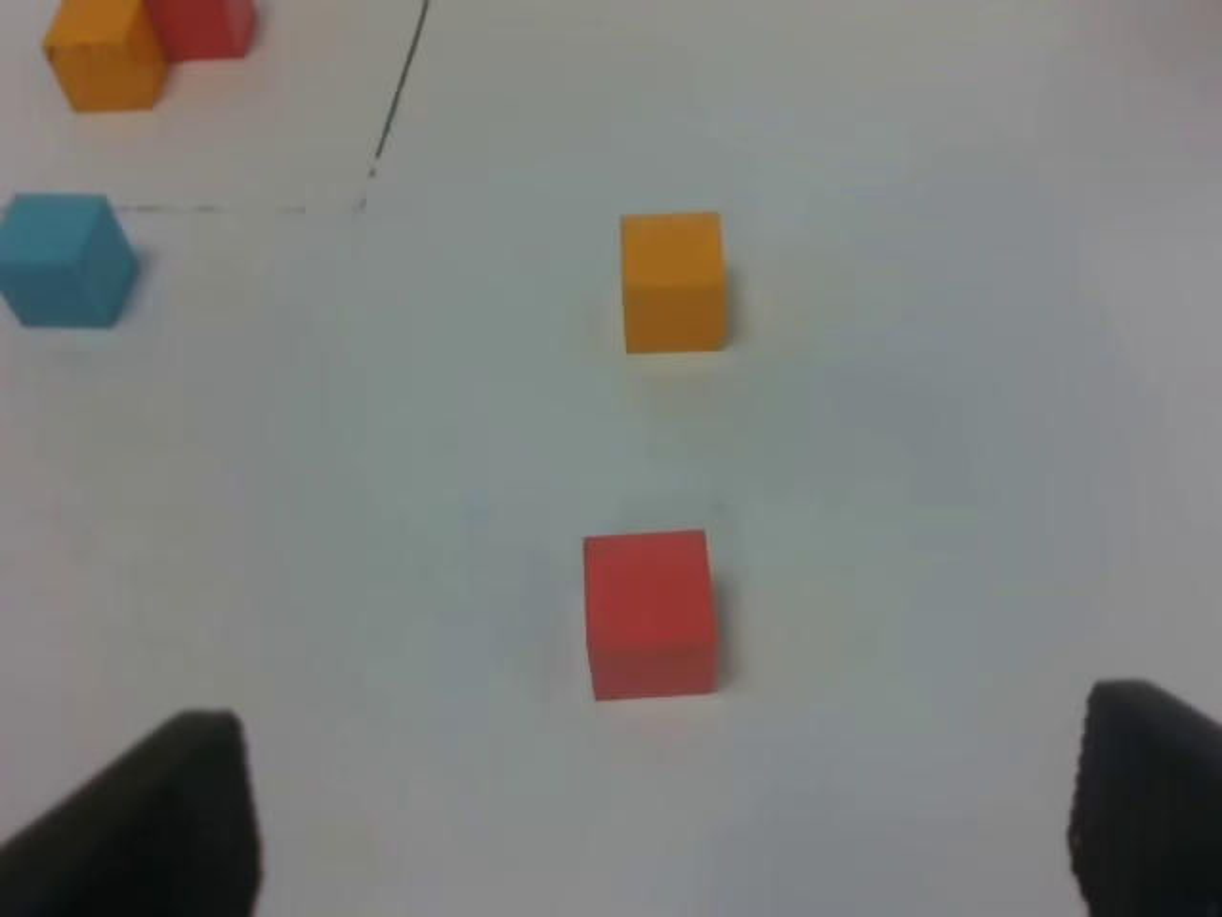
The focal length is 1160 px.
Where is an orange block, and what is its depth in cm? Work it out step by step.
Position in the image: (673, 281)
Endpoints: (671, 215), (677, 352)
Span in pixels = sqrt((677 - 671)^2 + (352 - 215)^2) = 137 px
Actual span ≈ 5.3 cm
Distance = focal length * actual span / span in pixels = 1160 * 5.3 / 137 = 44.9 cm
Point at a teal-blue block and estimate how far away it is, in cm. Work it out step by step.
Position in the image: (67, 258)
Endpoints: (69, 195), (69, 327)
Span in pixels = 327 - 195 = 132 px
Actual span ≈ 5.1 cm
Distance = focal length * actual span / span in pixels = 1160 * 5.1 / 132 = 44.8 cm
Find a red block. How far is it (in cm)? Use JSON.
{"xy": [650, 612], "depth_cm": 34.6}
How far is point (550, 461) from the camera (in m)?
0.427
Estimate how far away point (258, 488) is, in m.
0.418
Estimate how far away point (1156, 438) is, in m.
0.436
